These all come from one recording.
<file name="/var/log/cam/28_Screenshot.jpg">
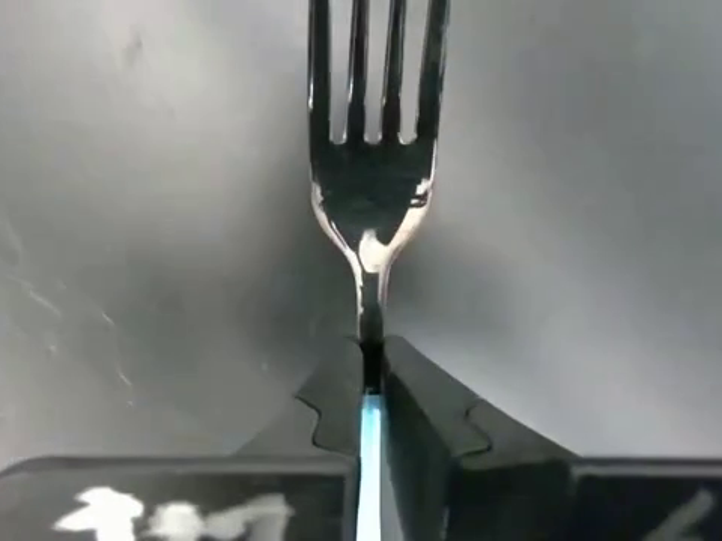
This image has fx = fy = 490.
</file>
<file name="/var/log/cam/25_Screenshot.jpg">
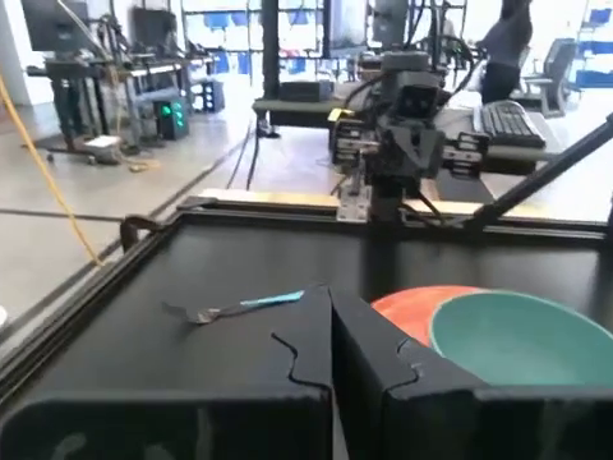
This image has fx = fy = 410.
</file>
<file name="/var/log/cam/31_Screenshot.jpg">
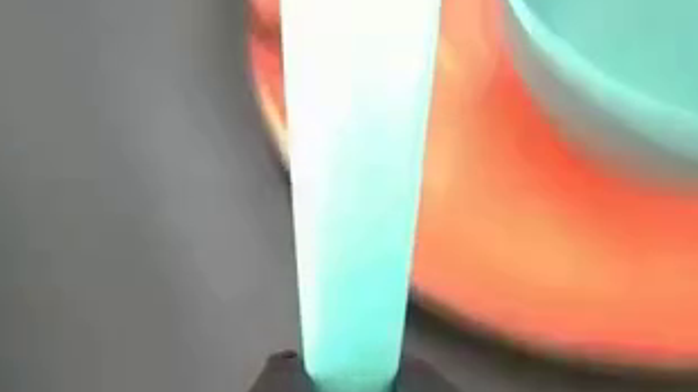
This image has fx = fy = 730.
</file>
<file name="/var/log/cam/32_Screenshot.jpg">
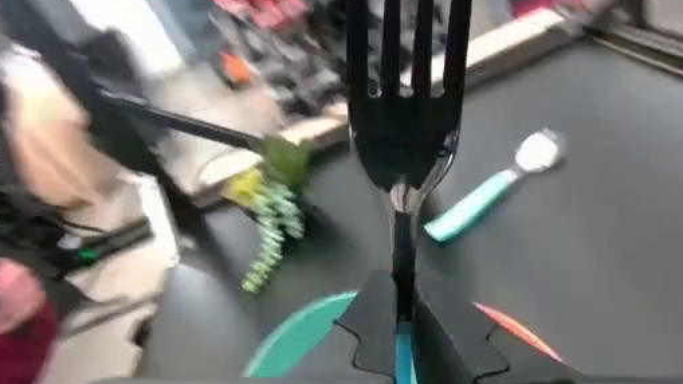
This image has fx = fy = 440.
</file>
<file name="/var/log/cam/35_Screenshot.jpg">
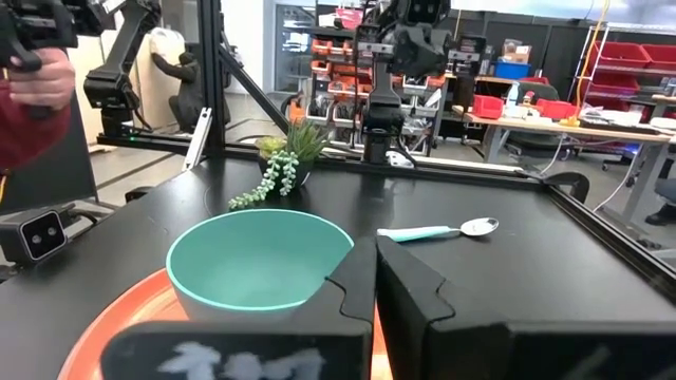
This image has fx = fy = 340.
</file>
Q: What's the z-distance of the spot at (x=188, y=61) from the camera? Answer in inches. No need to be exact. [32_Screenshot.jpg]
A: I'd say 178 inches.
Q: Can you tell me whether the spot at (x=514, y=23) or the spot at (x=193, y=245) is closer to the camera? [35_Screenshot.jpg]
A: The spot at (x=193, y=245) is closest.
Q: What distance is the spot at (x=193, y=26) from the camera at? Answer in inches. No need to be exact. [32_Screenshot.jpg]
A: That's 171 inches.
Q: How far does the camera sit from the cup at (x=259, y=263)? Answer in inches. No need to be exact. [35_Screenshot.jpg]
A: 13 inches.
